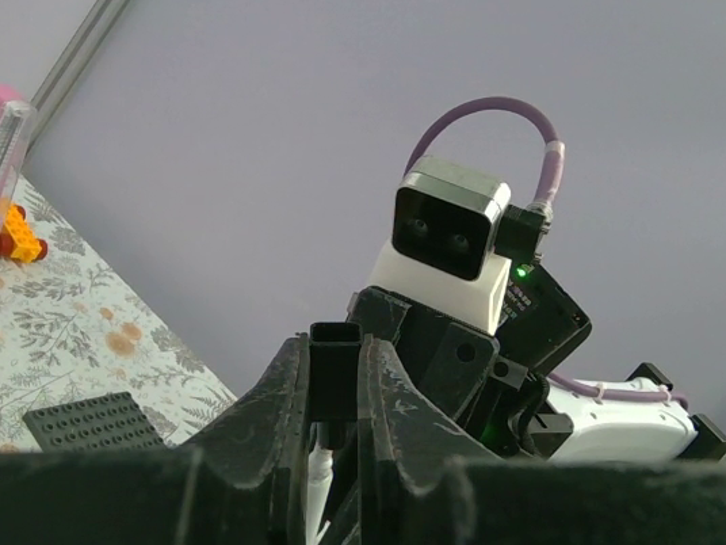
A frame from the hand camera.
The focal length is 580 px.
**Question:** Guess how far the black studded plate near x=95, y=420 is from the lens.
[A] 998 mm [B] 581 mm
**Answer:** B

**Question:** From the camera, how far is point x=306, y=236?
[A] 1449 mm [B] 824 mm
**Answer:** B

**Question:** What's the distance to point x=522, y=7 from the camera position?
[A] 3295 mm [B] 1209 mm [C] 733 mm [D] 1996 mm
**Answer:** C

